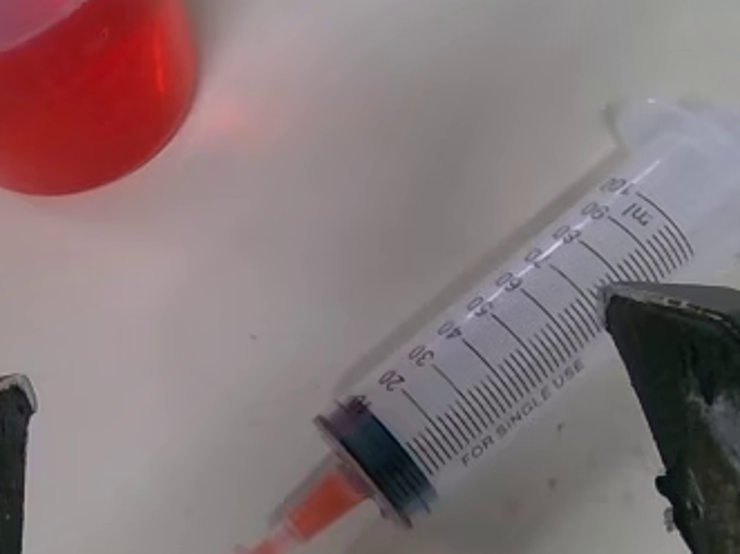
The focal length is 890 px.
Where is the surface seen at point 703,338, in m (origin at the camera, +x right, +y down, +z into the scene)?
(0.030, 0.006, 0.085)

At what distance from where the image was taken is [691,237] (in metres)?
0.240

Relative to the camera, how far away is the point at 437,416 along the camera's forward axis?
0.214 metres

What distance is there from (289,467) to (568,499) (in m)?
0.068

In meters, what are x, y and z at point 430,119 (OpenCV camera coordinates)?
(0.016, -0.043, 0.252)

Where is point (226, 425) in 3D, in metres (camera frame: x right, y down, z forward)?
(-0.037, 0.038, 0.222)

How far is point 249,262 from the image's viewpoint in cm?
23.8

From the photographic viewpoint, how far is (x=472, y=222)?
0.242m

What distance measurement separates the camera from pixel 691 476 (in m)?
0.090

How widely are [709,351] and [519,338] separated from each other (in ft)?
0.450

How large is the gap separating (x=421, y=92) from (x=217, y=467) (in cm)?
11.8

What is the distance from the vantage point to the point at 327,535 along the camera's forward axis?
0.215 metres

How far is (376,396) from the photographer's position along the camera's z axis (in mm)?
217

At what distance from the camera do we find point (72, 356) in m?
0.227

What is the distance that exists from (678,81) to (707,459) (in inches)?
7.54

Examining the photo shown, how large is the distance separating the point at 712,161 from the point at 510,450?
0.311 ft

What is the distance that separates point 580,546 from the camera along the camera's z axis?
0.717 feet

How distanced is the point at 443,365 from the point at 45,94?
0.114 meters
